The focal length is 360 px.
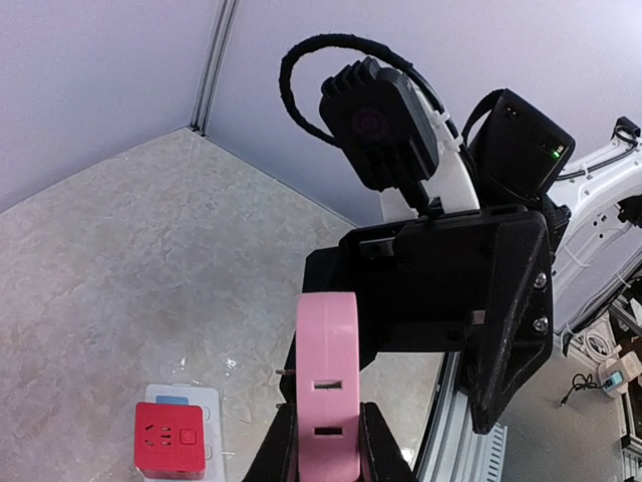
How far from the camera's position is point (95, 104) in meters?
0.511

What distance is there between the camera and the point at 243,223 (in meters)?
0.598

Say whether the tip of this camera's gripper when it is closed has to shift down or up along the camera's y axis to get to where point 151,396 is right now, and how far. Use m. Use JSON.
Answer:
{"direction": "down", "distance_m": 0.116}

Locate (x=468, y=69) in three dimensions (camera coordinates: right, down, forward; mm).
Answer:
(260, -304, 541)

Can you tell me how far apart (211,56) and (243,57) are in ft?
0.259

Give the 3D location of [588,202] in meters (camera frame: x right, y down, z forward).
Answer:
(0.234, -0.035, 0.250)

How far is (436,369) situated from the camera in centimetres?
51.0

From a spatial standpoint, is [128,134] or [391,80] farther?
[128,134]

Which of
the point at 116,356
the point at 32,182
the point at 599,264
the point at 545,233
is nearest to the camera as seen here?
the point at 545,233

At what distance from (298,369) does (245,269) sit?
17.84 inches

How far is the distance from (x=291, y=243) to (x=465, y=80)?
16.77 inches

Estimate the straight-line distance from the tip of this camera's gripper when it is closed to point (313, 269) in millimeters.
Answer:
85

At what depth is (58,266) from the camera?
395 millimetres

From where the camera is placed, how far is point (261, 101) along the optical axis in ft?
2.442

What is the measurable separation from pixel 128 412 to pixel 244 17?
75.8cm

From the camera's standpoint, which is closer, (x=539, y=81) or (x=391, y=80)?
(x=391, y=80)

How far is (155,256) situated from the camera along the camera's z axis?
0.478 m

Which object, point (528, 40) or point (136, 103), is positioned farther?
point (136, 103)

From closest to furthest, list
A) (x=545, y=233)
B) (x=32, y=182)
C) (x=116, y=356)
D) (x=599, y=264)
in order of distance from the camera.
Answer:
(x=545, y=233) < (x=116, y=356) < (x=32, y=182) < (x=599, y=264)

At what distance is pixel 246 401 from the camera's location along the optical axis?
0.377 m

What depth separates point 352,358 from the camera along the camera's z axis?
87 mm

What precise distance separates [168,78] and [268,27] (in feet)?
0.777

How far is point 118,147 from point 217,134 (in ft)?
0.896

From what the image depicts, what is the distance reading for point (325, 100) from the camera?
0.430 feet

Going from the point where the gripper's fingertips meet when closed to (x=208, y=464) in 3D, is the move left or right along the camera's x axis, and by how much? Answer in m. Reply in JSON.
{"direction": "left", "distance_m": 0.110}

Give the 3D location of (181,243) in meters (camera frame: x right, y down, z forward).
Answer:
(-0.215, 0.003, 0.513)

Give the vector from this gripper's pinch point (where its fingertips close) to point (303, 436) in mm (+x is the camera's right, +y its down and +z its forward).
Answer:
(-6, -5, -19)
